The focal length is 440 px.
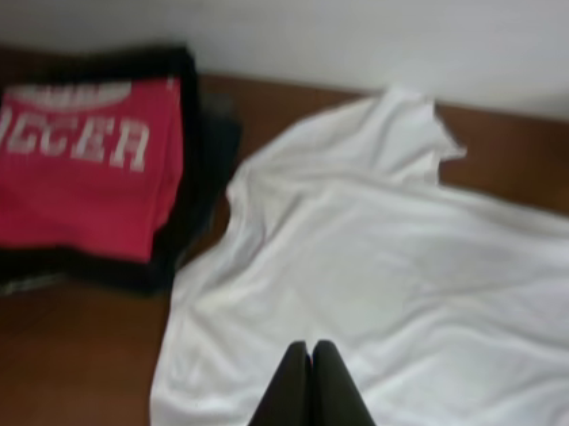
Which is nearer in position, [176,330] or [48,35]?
[176,330]

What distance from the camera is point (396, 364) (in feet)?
1.736

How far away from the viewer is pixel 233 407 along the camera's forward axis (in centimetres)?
51.4

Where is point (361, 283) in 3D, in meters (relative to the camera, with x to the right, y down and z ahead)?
(0.100, 0.092, 0.568)

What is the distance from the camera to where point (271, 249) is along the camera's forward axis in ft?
1.911

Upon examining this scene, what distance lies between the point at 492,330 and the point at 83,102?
1.901ft

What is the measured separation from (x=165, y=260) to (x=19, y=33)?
0.449 m

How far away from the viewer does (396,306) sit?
556 mm

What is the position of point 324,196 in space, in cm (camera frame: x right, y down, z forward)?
(5.7, -2.3, 61.3)

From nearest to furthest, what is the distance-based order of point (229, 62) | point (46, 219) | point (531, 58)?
point (46, 219) → point (531, 58) → point (229, 62)

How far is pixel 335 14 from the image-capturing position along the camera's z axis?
1.868 ft

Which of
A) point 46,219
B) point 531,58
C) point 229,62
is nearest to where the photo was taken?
point 46,219

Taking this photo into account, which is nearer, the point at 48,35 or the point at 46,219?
the point at 46,219

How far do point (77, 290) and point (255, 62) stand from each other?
404 mm

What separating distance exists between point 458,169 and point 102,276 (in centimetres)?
50.6

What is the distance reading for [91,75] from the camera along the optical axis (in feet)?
1.976

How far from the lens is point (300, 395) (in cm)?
7.0

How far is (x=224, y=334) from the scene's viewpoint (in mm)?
545

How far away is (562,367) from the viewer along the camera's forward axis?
52.5cm

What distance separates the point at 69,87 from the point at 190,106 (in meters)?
0.158

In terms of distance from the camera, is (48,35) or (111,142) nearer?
(111,142)

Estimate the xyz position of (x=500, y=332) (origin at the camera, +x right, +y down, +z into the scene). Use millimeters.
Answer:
(277, 153, 543)

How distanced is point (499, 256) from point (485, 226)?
45 millimetres
